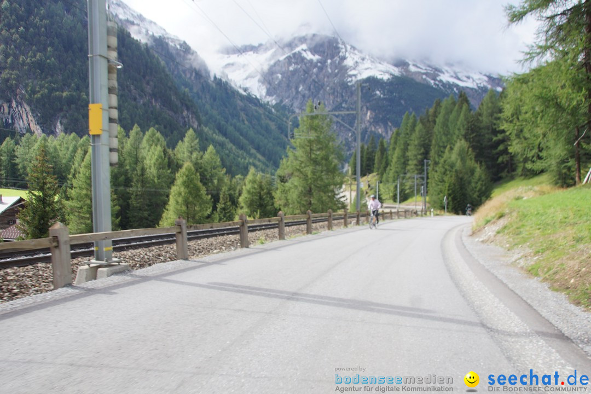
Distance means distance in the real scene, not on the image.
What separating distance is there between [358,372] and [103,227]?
6.36m

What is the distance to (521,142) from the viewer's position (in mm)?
23812

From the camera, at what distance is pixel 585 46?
18.3 meters

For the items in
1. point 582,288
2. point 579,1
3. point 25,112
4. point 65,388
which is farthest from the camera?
point 25,112

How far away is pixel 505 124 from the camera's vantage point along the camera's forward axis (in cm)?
2302

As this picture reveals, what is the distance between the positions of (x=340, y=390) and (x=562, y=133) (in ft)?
78.1

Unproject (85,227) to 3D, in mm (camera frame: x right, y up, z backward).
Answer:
(-22227, -3266, -41688)

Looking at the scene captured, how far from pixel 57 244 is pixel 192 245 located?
880 cm

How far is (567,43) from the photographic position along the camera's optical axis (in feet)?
63.7

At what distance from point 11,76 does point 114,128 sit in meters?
37.6

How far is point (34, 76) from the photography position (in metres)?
62.2

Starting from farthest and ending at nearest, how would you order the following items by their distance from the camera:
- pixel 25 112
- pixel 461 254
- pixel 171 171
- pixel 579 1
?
pixel 171 171 > pixel 25 112 > pixel 579 1 > pixel 461 254

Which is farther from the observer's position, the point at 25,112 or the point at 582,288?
the point at 25,112

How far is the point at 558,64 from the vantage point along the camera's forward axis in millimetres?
19469

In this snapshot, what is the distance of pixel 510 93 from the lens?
878 inches

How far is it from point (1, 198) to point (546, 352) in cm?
1740

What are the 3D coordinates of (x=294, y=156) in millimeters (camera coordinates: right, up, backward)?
(-94, 4602, -45156)

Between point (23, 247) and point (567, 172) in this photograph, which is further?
point (567, 172)

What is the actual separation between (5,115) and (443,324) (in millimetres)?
28282

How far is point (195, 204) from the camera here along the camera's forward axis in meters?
54.6

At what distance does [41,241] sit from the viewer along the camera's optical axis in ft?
20.7

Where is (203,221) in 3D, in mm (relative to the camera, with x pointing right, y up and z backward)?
(-13399, -3618, -57344)

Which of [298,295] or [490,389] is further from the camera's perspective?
[298,295]
